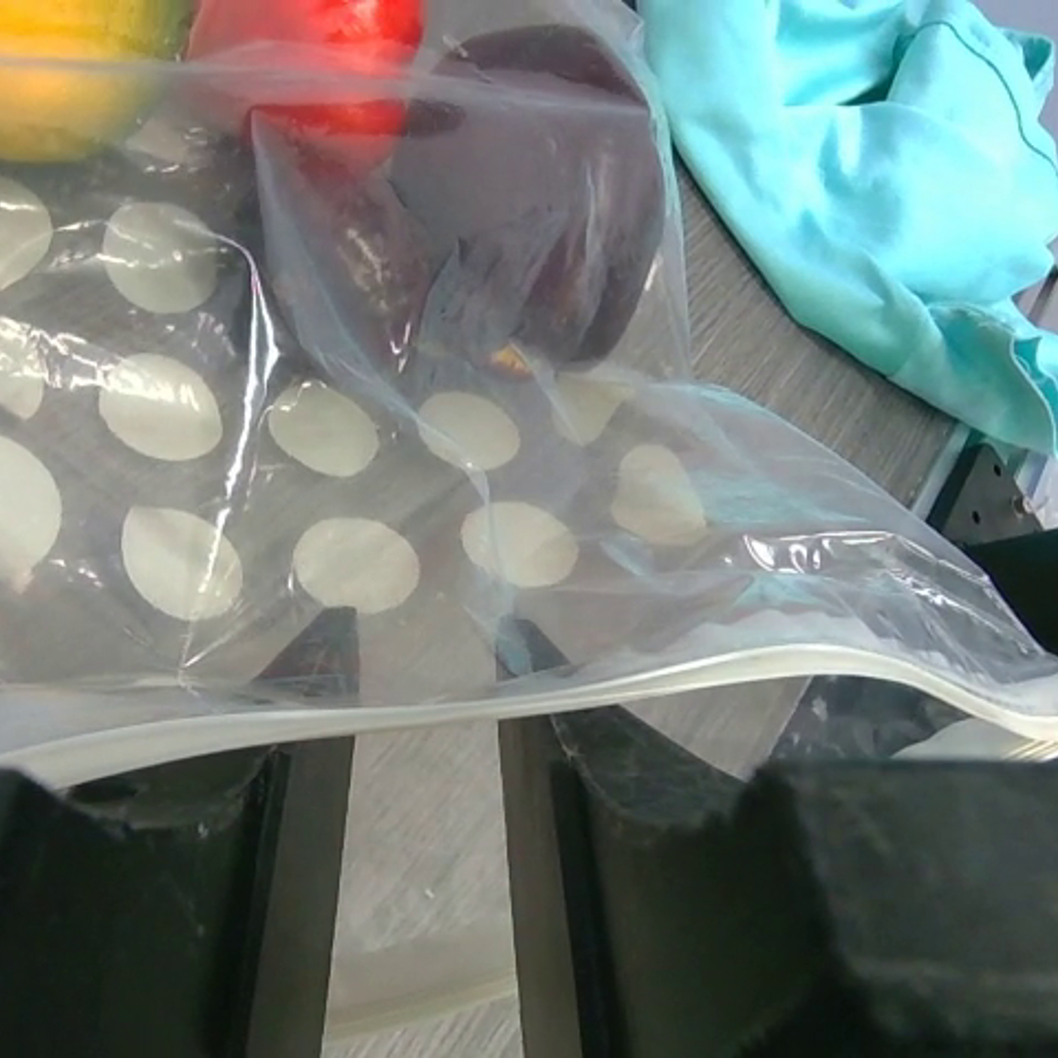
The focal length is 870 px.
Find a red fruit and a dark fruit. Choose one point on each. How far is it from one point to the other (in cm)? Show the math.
Red fruit: at (311, 65), depth ≈ 19.2 cm
Dark fruit: at (527, 164), depth ≈ 20.7 cm
Offset across the image ≈ 5.2 cm
Depth offset = 20.7 − 19.2 = 1.5 cm
Total distance = √(offset across the image² + depth offset²) = √(5.2² + 1.5²) = 5.4 cm
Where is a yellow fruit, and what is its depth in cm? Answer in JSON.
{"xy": [36, 89], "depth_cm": 17.0}
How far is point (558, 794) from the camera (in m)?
0.08
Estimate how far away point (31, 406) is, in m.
0.19
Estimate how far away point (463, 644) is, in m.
0.23
